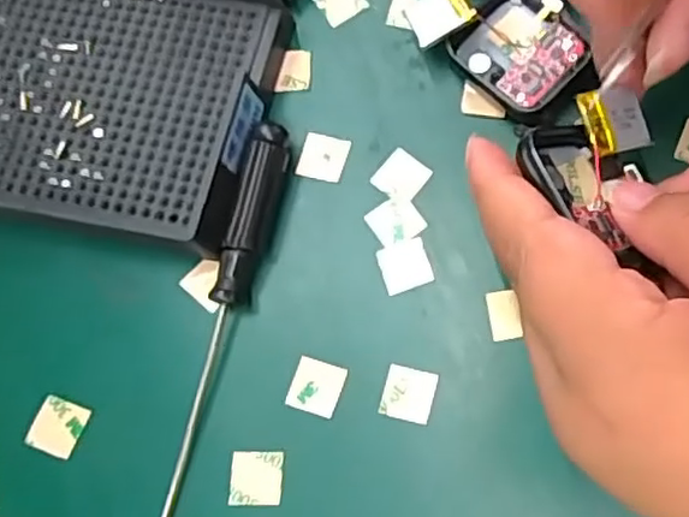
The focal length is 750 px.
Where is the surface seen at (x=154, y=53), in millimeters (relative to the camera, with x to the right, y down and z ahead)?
(-60, -68, 268)

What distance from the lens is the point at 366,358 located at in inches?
9.38

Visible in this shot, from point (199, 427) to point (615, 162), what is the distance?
15.0cm

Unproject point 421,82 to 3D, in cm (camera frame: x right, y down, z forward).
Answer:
(2.7, -6.0, 25.8)

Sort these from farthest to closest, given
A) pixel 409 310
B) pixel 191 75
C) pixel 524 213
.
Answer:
pixel 191 75
pixel 409 310
pixel 524 213

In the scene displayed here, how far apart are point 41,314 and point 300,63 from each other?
0.12m

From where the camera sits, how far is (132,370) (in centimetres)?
25.7

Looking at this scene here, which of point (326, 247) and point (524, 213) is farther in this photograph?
point (326, 247)

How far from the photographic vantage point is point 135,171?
0.26 m

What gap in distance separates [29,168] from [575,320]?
0.19m

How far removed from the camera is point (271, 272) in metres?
0.25

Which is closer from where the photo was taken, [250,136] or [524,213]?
[524,213]

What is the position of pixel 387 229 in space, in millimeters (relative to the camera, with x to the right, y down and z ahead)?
(15, -10, 248)

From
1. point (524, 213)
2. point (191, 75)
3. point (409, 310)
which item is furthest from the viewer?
point (191, 75)

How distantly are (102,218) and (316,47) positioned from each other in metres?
0.09

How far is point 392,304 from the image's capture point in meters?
0.24

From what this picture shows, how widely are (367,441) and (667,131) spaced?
140 millimetres

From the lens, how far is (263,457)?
9.41 inches

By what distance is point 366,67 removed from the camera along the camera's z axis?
26.2 centimetres

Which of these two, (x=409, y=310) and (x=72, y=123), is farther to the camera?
(x=72, y=123)

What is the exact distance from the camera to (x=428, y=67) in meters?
0.26

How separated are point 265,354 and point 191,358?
2.4cm

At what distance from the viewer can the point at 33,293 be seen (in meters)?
0.27
